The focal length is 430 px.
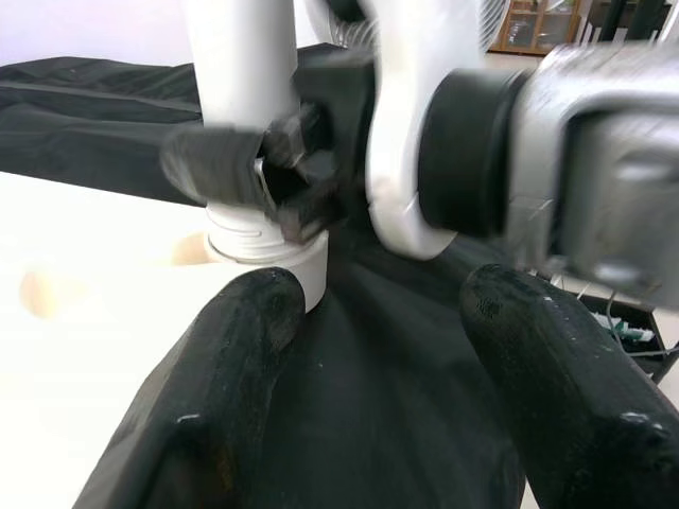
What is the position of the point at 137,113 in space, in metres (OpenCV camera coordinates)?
(-0.183, -0.123, 0.384)

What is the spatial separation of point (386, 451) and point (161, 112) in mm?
351

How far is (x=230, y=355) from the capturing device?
2.45 inches

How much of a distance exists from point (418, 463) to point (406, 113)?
0.108 metres

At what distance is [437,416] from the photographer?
15.2cm

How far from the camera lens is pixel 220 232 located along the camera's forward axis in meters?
0.166

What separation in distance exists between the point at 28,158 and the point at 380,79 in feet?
1.016

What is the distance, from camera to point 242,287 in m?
0.080

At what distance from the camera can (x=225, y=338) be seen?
0.212ft

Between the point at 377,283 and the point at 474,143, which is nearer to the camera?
the point at 474,143

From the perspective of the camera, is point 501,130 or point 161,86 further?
point 161,86

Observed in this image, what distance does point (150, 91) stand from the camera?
0.434m

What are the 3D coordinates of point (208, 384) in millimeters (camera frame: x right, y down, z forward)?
(-18, 18, 57)

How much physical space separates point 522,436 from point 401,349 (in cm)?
10.6

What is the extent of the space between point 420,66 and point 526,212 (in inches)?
1.61

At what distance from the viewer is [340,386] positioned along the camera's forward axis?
16.2 cm

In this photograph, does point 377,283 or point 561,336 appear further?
point 377,283

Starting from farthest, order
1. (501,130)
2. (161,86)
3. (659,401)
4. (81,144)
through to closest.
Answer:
(161,86), (81,144), (501,130), (659,401)

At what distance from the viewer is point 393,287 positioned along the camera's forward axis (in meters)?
0.205

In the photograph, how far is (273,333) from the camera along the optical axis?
0.078 m

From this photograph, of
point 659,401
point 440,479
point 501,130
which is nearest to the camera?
point 659,401

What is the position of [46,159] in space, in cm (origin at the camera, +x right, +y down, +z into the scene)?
(-21.1, -6.5, 30.5)
